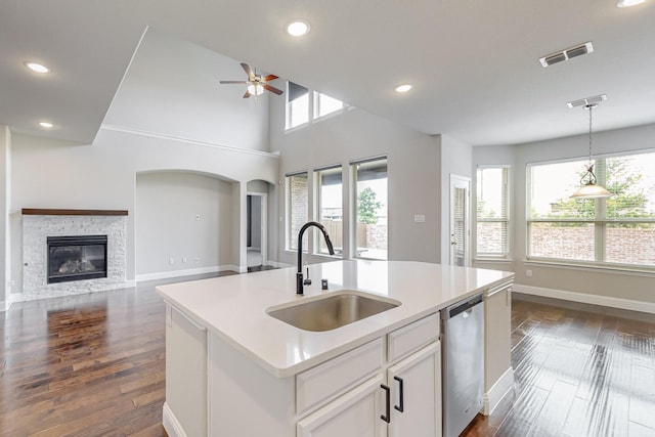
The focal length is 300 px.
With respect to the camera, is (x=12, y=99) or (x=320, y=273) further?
(x=12, y=99)

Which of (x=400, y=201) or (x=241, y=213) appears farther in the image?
(x=241, y=213)

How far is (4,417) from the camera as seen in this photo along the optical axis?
2.04 meters

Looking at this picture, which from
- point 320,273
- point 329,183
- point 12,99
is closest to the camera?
point 320,273

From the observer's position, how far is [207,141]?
7.29m

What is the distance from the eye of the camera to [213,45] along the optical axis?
2350 millimetres

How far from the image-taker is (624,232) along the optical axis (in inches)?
177

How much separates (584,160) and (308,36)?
16.5 ft

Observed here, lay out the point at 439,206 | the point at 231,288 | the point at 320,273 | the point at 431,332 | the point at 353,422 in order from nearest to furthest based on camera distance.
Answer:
1. the point at 353,422
2. the point at 431,332
3. the point at 231,288
4. the point at 320,273
5. the point at 439,206

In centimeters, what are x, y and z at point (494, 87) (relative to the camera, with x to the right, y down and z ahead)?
(173, -136, 312)

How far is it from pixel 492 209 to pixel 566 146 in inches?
58.9

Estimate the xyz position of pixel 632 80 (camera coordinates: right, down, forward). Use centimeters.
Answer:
(300, -136, 295)

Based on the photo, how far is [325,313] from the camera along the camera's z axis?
69.9 inches

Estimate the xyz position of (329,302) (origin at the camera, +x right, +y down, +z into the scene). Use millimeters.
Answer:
(9, 498, 1782)

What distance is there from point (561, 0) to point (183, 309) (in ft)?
9.29

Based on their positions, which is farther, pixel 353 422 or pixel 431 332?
pixel 431 332

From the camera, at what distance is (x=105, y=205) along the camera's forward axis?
18.4ft

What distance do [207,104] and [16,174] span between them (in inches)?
153

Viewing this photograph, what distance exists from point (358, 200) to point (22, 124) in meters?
5.58

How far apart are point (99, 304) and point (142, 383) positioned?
304 centimetres

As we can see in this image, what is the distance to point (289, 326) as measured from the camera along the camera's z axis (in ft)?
3.91

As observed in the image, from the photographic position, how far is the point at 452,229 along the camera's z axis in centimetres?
511

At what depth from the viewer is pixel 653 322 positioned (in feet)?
12.5
